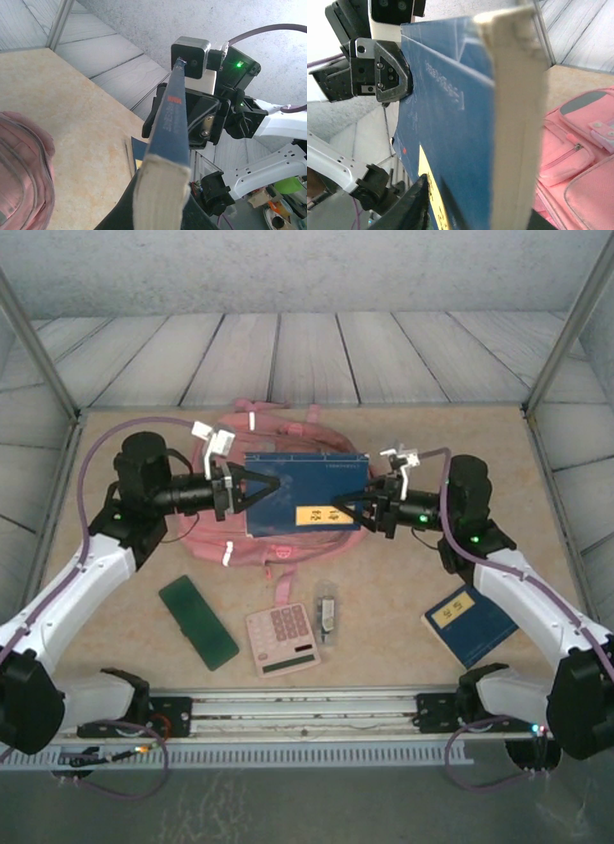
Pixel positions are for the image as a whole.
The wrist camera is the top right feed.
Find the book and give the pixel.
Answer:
(450, 124)

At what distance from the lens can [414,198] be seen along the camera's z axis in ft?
0.226

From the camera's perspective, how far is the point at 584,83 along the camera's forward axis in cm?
58.1

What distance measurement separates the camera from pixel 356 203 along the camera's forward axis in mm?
645

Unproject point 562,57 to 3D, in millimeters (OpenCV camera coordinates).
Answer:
(412, -233, 752)

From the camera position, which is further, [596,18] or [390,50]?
[596,18]

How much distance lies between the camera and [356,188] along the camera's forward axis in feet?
1.429

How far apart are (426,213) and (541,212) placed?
12.01 inches

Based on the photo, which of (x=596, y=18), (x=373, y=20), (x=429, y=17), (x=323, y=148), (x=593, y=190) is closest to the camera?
(x=373, y=20)

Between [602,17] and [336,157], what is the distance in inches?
31.40

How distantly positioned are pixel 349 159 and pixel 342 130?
32.2 centimetres

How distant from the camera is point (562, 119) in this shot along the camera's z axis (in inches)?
16.48

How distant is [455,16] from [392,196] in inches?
25.28

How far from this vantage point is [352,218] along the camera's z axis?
588 millimetres

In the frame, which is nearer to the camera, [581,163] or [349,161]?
[581,163]

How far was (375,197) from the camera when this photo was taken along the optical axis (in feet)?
1.498

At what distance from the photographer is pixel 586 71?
633 millimetres

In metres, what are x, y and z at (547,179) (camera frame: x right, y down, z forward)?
(0.155, 0.116, 0.336)
